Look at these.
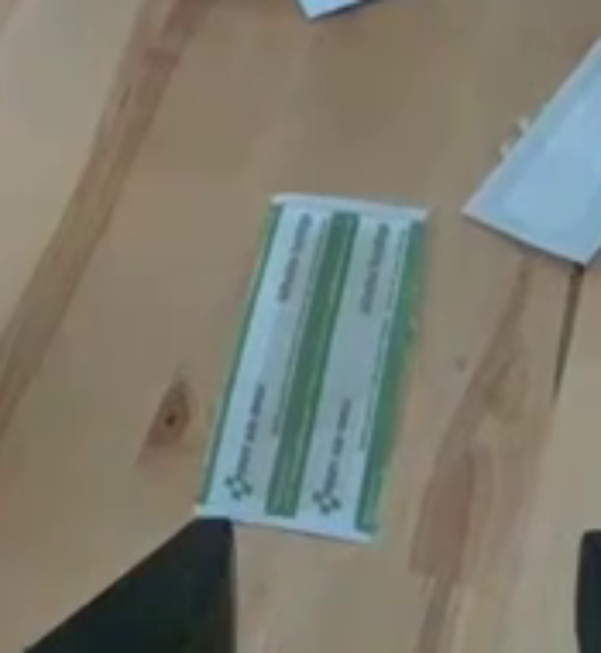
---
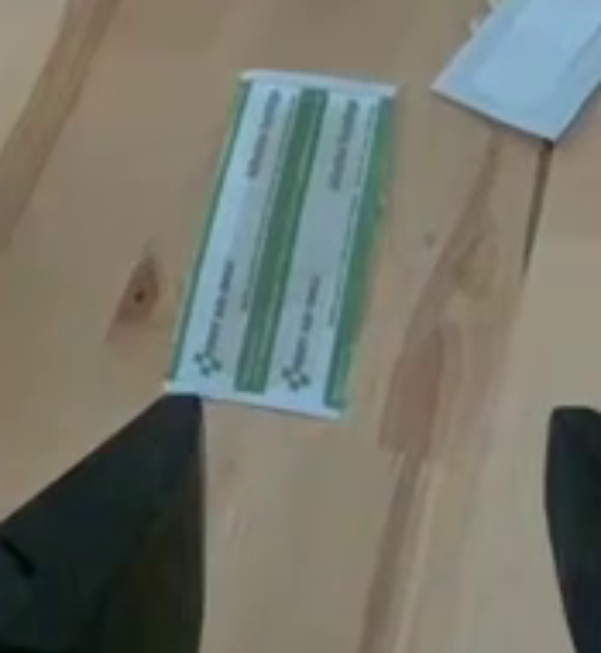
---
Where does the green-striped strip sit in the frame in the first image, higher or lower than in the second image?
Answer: Lower
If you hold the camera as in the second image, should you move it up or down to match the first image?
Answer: Up
